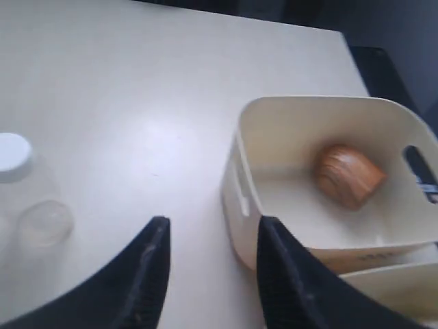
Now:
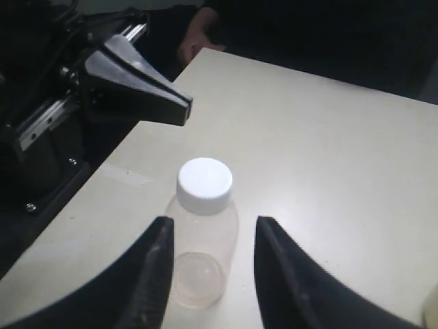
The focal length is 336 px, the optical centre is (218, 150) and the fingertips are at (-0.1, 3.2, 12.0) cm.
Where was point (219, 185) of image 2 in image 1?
[21, 154]
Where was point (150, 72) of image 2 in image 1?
out of view
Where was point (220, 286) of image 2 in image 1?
[69, 219]
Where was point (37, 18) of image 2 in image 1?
out of view
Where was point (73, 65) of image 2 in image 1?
out of view
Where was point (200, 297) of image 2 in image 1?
[55, 234]
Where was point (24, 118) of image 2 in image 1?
out of view
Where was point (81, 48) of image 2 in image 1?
out of view
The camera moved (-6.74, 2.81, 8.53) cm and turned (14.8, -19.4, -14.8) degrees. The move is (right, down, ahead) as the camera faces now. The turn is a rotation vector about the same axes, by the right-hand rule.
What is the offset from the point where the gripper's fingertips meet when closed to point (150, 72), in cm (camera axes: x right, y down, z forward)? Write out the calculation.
In image 1: out of view, so can't triangulate
Estimated depth ≈ 23.7 cm
Right of the camera = (x − centre x) × depth ÷ focal length = (150 − 218) × 23.7 ÷ 336 = -4.8 cm
Down from the camera = (y − centre y) × depth ÷ focal length = (72 − 150) × 23.7 ÷ 336 = -5.5 cm
Offset = (right, down, depth) − fingertips = (-4.8, -5.5, 23.7) − (-0.1, 3.2, 12.0) = (-4.7, -8.7, 11.7) cm
Between the fingers? no
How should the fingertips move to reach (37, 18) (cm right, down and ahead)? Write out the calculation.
In image 1: out of view, so can't triangulate
Estimated depth ≈ 22.0 cm
Right of the camera ≈ -11.7 cm
Down from the camera ≈ -8.5 cm
Offset = (right, down, depth) − fingertips = (-11.7, -8.5, 22.0) − (-0.1, 3.2, 12.0) = (-11.6, -11.7, 10.0) cm
Between the fingers? no
